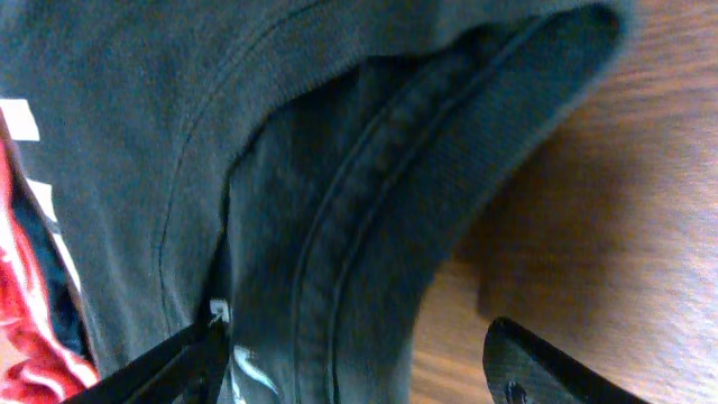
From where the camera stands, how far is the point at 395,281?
3.04 inches

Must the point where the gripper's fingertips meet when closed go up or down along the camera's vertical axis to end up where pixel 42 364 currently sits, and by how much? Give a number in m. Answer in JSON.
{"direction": "down", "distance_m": 0.181}

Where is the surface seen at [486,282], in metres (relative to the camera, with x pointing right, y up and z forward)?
(0.037, -0.023, 0.102)

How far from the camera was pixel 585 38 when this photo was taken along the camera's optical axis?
0.069 meters

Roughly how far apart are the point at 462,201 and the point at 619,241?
3.9 cm

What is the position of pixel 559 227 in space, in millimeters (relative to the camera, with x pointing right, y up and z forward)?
(49, -6, 88)

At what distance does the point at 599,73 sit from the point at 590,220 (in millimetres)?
32

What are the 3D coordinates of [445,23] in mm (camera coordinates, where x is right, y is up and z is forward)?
(17, 34, 69)

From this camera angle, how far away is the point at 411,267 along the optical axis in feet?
0.251

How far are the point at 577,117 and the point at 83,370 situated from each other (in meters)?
0.554

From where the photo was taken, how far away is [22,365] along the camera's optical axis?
0.485 m

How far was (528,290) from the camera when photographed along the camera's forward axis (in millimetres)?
96

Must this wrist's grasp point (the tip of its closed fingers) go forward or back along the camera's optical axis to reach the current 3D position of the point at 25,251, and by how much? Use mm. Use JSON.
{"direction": "forward", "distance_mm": 308}

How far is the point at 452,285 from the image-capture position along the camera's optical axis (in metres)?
0.109

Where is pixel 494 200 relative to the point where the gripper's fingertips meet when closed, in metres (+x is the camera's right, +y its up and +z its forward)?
(0.037, 0.035, 0.001)

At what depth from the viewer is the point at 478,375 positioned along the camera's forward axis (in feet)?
0.366

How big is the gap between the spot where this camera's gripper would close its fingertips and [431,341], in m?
0.037

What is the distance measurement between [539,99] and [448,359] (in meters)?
0.085

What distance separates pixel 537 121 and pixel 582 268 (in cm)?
4.0

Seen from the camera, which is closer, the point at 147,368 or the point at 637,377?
the point at 147,368

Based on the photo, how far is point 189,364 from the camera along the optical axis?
7.4 cm

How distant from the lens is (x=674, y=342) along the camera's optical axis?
0.079 m

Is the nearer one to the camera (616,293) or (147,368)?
(147,368)

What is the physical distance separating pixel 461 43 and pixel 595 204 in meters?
0.048
